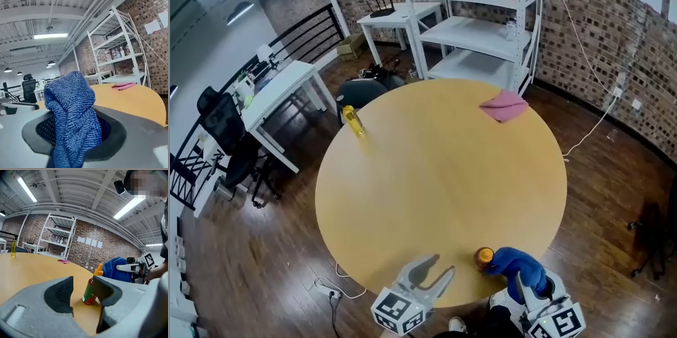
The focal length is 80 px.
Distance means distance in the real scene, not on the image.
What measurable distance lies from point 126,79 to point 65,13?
2.256 meters

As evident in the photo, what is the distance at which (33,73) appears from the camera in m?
4.296

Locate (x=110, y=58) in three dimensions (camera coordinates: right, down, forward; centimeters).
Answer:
(66.8, -60.8, 174.6)

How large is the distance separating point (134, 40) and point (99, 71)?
3.675 ft

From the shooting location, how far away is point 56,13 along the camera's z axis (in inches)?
54.14

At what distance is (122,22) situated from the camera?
949mm

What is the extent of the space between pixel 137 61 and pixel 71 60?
150.16 inches

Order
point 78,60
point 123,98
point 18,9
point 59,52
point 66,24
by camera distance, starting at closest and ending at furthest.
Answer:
point 123,98 < point 18,9 < point 66,24 < point 78,60 < point 59,52

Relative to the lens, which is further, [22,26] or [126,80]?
[22,26]

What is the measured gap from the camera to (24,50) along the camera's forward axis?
2.847m

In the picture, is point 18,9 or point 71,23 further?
point 71,23

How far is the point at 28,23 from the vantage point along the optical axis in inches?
63.83

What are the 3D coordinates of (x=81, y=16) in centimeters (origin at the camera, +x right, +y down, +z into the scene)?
(-4.9, -204.0, 173.7)

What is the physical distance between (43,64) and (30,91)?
3.099 metres

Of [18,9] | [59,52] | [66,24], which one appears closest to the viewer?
[18,9]

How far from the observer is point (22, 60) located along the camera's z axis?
3.828m

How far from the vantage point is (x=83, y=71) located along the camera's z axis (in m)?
3.790

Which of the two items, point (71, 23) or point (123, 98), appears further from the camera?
point (71, 23)

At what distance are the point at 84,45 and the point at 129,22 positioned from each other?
2103mm

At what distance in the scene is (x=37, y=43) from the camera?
2.719 meters

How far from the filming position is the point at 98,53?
2.539m

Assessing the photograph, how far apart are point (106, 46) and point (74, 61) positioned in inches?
110.45

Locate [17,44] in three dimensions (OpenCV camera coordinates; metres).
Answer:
(-2.936, -1.607, 2.319)
